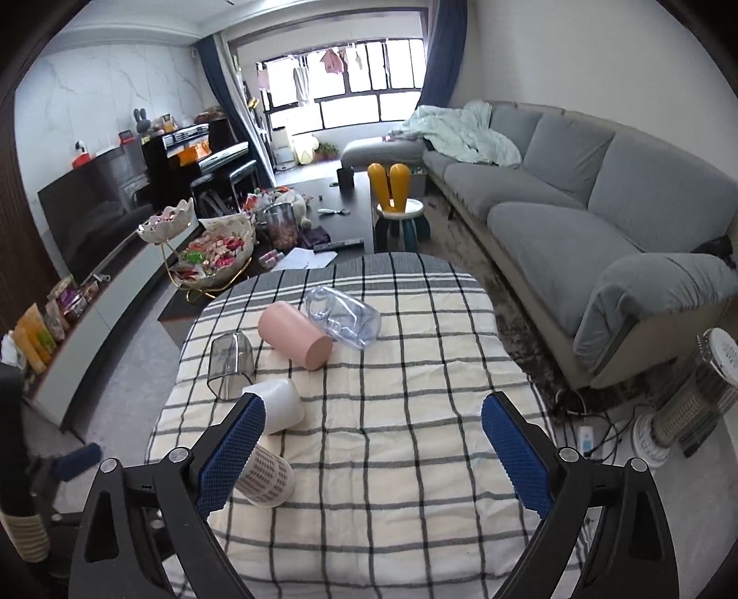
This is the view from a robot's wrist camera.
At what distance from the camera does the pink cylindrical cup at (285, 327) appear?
Approximately 15.7 in
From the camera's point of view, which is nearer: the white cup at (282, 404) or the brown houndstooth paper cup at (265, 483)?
The brown houndstooth paper cup
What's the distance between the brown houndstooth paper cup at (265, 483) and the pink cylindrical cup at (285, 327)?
Approximately 8.8 in
